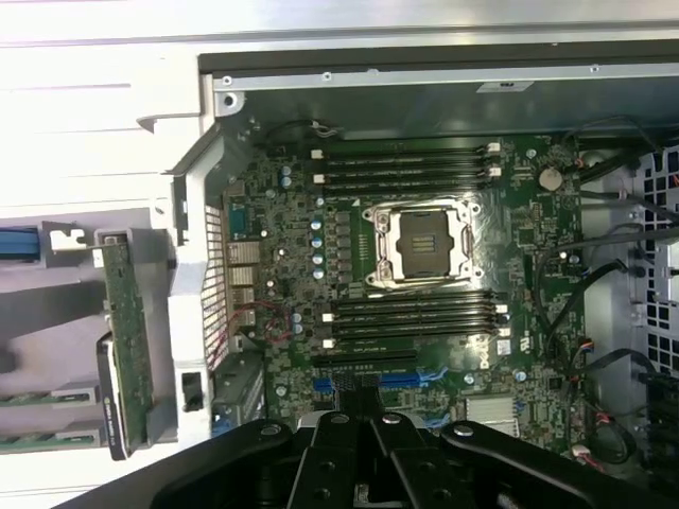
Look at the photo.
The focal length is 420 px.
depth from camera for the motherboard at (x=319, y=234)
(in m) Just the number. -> 0.358
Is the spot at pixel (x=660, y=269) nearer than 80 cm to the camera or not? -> Yes
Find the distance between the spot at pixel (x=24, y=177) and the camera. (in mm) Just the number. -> 369
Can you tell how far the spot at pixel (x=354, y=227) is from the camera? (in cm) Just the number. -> 35.9
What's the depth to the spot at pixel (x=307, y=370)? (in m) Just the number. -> 0.362
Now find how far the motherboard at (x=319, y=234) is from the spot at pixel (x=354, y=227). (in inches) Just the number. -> 1.2
